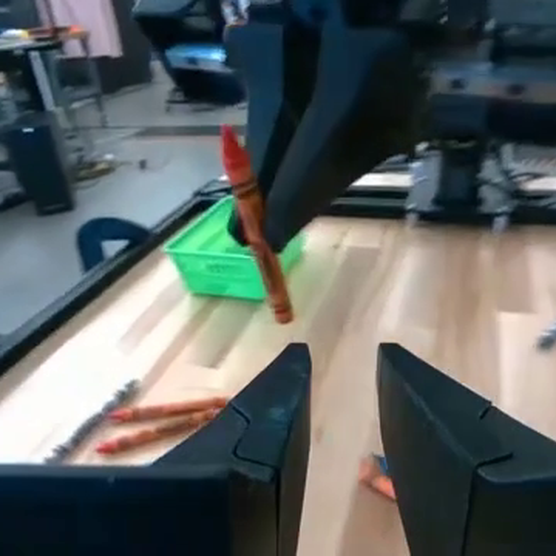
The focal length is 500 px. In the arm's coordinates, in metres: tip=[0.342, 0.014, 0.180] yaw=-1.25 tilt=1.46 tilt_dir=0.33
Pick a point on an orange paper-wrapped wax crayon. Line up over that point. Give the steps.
Orange paper-wrapped wax crayon: pixel (249, 207)
Going straight down, the gripper lands: below the image
Offset right in the image ≈ -0.027 m
Offset up in the image ≈ 0.069 m
Image right, in the arm's axes = (cos(yaw), sin(yaw)) = (cos(-1.25), sin(-1.25)) = (0.315, -0.949)
Image up, in the arm's axes = (-sin(yaw), cos(yaw)) = (0.949, 0.315)
Move = offset right * image right + offset up * image up = -0.027 * (0.315, -0.949) + 0.069 * (0.949, 0.315) = (0.057, 0.047) m
Goal = tip + move = (0.342, 0.014) + (0.057, 0.047) = (0.399, 0.061) m
Distance to move = sqrt(0.057^2 + 0.047^2) = 0.074 m
Lined up already (within 0.02 m)? 0.074 >= 0.02, so no
